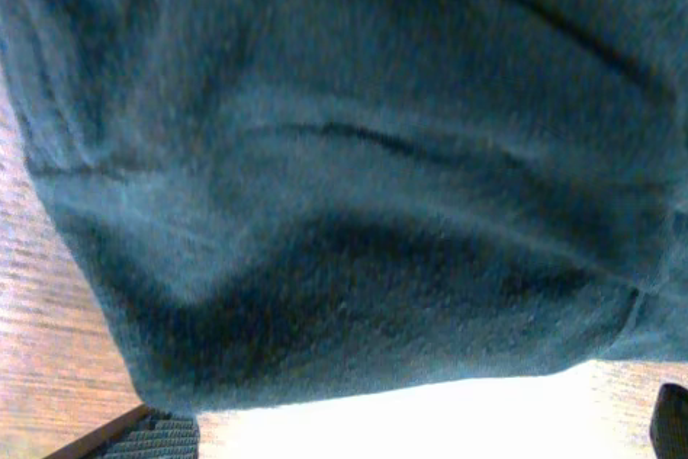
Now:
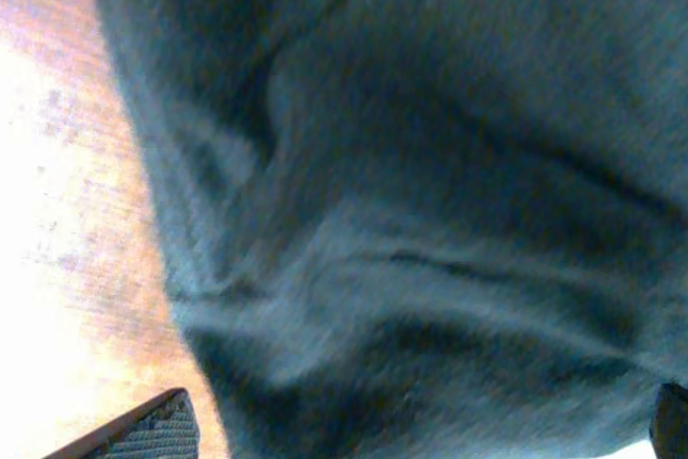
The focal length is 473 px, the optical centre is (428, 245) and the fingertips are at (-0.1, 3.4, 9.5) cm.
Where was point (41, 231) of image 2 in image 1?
out of view
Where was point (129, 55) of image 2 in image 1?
out of view
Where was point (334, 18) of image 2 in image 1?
out of view
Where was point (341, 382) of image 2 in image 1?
[263, 291]
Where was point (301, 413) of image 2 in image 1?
[214, 325]
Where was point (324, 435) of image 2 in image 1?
[242, 350]
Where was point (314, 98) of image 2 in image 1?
out of view
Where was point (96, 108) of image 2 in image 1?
out of view
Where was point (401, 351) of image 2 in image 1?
[335, 255]
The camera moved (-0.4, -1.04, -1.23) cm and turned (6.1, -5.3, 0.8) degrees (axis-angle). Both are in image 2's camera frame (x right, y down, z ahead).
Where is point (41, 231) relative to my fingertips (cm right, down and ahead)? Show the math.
Same point in image 1: out of view, so can't triangulate
Depth ≈ 8.7 cm
Right of the camera = (x - centre x) × depth / focal length = (41 - 428) × 8.7 / 473 = -7.1 cm
Down from the camera = (y - centre y) × depth / focal length = (231 - 245) × 8.7 / 473 = -0.3 cm
From the fingertips = (right, down, depth) - fingertips = (-7.1, -0.3, 8.7) - (-0.1, 3.4, 9.5) = (-7.0, -3.7, -0.8) cm
Between the fingers? no
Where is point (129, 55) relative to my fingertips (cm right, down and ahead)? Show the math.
Same point in image 1: out of view, so can't triangulate
Depth ≈ 7.7 cm
Right of the camera = (x - centre x) × depth / focal length = (129 - 428) × 7.7 / 473 = -4.9 cm
Down from the camera = (y - centre y) × depth / focal length = (55 - 245) × 7.7 / 473 = -3.1 cm
From the fingertips = (right, down, depth) - fingertips = (-4.9, -3.1, 7.7) - (-0.1, 3.4, 9.5) = (-4.8, -6.5, -1.8) cm
Between the fingers? no
